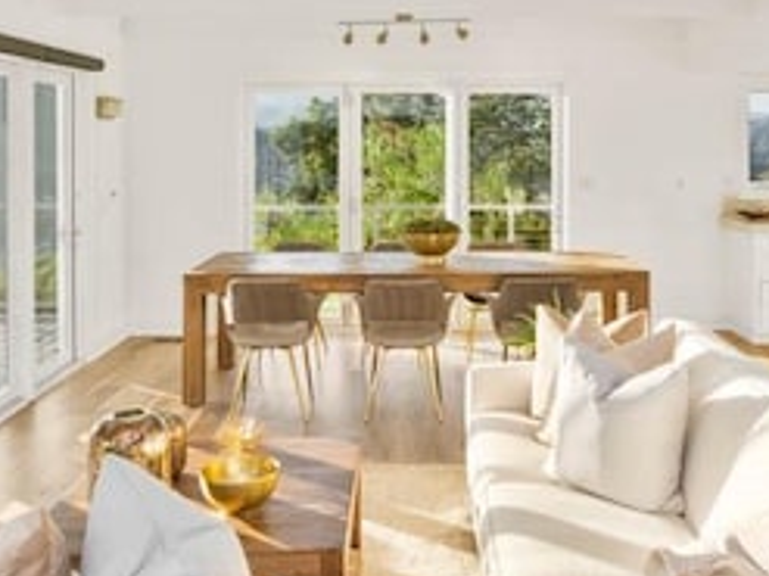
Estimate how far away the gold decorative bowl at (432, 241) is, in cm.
609.4
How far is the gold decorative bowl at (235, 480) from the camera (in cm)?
277.7
